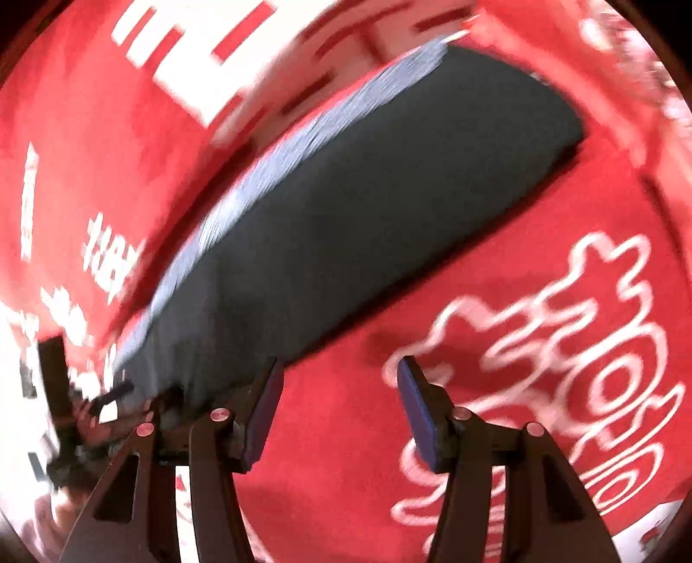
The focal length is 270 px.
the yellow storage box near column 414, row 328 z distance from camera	can't see any yellow storage box
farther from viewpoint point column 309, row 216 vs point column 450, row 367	point column 309, row 216
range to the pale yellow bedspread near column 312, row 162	not in this picture
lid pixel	not in frame
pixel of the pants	column 368, row 216
